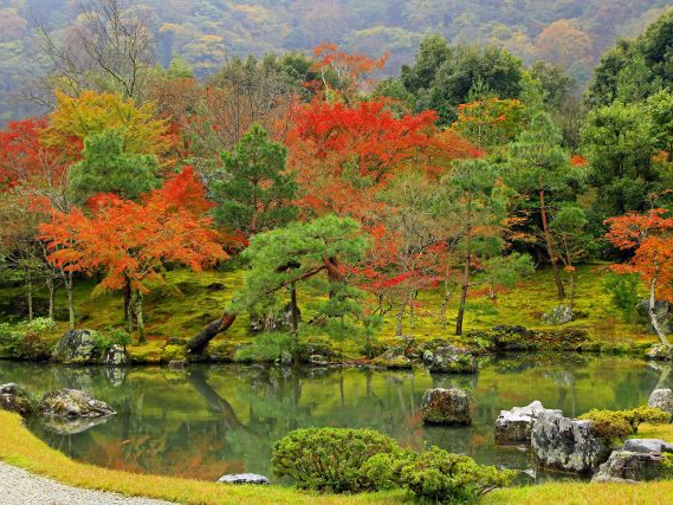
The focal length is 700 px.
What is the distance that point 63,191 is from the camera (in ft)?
87.1

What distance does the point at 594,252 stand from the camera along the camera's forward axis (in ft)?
102

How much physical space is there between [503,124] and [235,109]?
14627 millimetres

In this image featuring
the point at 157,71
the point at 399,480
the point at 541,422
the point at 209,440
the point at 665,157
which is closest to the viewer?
the point at 399,480

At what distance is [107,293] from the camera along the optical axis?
1170 inches

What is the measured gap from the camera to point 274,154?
2431 cm

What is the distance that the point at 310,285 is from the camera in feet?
67.5

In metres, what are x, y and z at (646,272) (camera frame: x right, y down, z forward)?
(11.01, 0.71, 24.73)

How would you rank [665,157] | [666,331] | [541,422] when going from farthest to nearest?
[665,157], [666,331], [541,422]

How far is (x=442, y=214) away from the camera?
2478 centimetres

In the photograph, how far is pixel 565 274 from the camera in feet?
109

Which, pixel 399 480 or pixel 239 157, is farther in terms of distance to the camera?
pixel 239 157

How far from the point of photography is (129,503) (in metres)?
7.87

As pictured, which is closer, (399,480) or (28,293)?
(399,480)

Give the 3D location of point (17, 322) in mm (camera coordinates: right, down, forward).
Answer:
(-13196, 2883, 28739)

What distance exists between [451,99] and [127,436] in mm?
36477

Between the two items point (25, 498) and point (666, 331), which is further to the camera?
point (666, 331)

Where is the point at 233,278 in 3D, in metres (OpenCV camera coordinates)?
(-4.41, 1.12, 29.82)

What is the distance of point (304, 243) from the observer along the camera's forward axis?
19.1m

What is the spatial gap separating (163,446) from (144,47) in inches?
1121

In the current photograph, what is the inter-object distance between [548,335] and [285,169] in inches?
461

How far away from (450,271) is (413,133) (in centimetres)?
805

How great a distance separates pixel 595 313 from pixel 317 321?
43.9 ft
